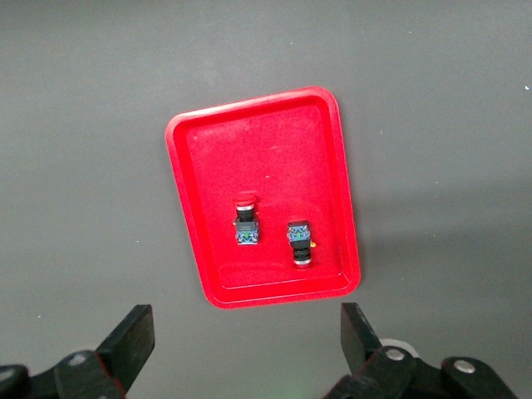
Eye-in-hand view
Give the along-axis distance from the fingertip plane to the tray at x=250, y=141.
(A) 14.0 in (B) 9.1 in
A
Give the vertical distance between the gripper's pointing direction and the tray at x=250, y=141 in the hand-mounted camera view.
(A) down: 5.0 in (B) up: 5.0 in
B
